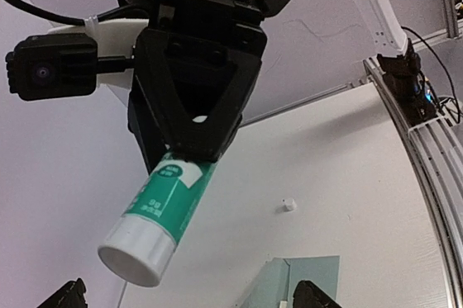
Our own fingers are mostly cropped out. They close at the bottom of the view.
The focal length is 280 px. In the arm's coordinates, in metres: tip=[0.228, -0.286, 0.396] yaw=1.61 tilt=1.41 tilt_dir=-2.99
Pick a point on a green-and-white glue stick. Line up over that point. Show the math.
Green-and-white glue stick: at (139, 246)
Going straight down, the gripper lands at: (190, 299)
Gap right in the image ≈ 0.009 m (measured parallel to the ground, though from here the point appears left of the landing spot)
Gap up in the image ≈ -0.001 m
Image right, in the arm's axes = (cos(yaw), sin(yaw)) = (cos(1.61), sin(1.61)) = (-0.039, 0.999)
Image up, in the arm's axes = (-sin(yaw), cos(yaw)) = (-0.999, -0.039)
Move = gap right · image right + gap up · image up = 0.009 · (-0.039, 0.999) + (-0.001) · (-0.999, -0.039) = (0.001, 0.009) m
New position = tip + move = (0.228, -0.286) + (0.001, 0.009) = (0.229, -0.277) m
Length of the move = √(0.001² + 0.009²) = 0.009 m
Lined up to begin with (within 0.02 m)? 0.009 < 0.02, so yes
